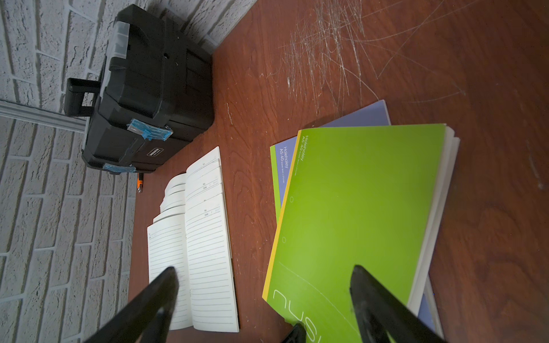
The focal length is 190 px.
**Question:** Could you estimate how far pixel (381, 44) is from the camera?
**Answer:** Approx. 203 millimetres

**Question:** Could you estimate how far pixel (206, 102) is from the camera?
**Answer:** Approx. 410 millimetres

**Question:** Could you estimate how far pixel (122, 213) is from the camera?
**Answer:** Approx. 766 millimetres

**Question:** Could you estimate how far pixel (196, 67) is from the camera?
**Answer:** Approx. 413 millimetres

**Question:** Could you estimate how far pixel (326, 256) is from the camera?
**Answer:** Approx. 197 millimetres

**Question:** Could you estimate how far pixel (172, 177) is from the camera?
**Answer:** Approx. 528 millimetres

